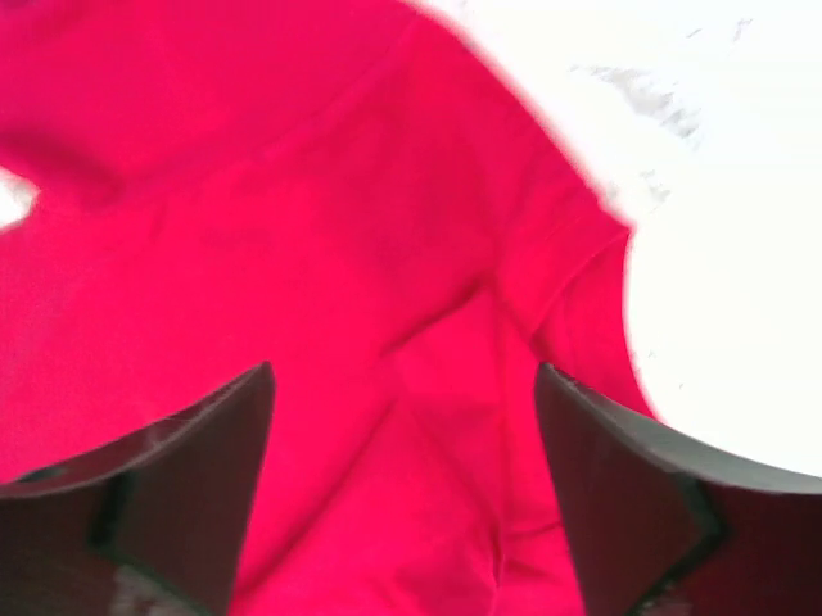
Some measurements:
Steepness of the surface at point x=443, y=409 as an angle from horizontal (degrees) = 2
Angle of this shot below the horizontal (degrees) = 82
